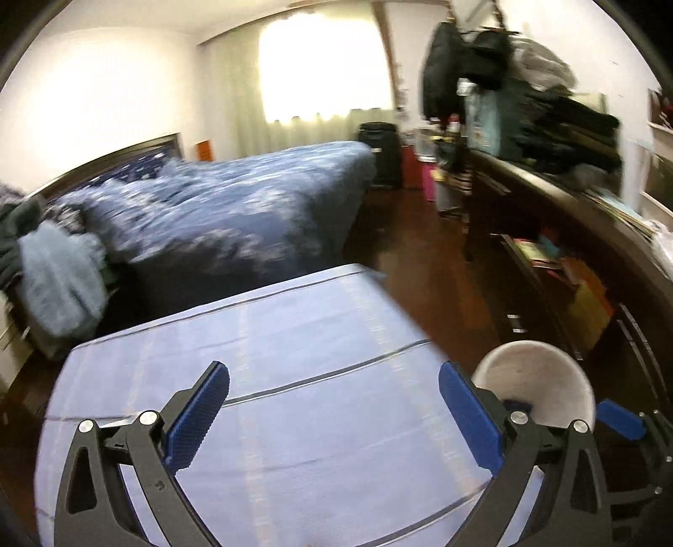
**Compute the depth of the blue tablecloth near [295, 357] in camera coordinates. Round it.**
It's 27 cm away.

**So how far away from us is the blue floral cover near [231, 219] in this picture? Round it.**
I'd say 52 cm.

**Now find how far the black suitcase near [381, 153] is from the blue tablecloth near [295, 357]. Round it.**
Roughly 255 cm.

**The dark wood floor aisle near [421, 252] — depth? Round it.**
I'd say 146 cm.

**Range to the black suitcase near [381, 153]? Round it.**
Depth: 231 cm.

